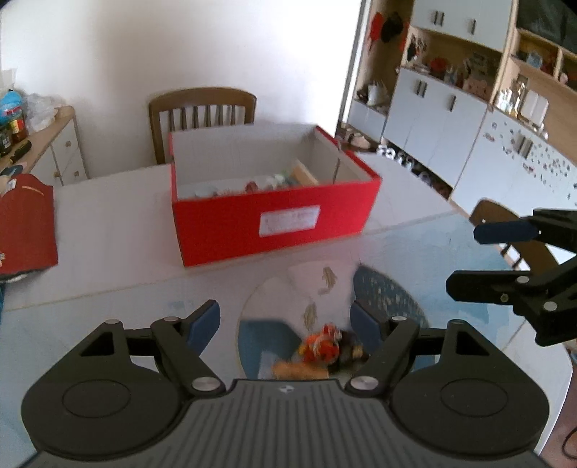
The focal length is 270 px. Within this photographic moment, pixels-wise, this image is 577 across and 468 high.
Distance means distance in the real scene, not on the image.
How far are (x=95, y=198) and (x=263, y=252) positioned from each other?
13.64 inches

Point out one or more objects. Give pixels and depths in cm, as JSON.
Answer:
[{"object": "red box", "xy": [274, 223], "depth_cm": 33.6}, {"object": "desk", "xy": [108, 252], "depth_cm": 33.2}]

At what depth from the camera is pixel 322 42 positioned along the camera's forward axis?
0.99m

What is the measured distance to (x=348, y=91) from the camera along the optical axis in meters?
2.72

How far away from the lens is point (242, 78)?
1.00m

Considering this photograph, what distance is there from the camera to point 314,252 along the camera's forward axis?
0.39 metres

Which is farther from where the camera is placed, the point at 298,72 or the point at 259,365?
the point at 298,72

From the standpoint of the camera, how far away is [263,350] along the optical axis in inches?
10.56

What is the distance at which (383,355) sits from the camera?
0.07 m

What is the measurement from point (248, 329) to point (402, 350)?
23.3cm

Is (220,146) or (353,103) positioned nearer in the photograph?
(220,146)

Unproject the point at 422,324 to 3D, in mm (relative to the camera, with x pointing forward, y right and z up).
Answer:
(311, 181, -113)

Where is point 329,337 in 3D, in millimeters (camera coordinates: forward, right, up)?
(268, 46, -103)

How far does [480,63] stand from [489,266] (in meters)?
2.34

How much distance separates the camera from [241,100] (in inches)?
39.35

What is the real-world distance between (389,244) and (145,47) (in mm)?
1079

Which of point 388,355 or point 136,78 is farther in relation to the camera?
point 136,78

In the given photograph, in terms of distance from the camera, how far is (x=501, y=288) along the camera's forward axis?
0.348 ft
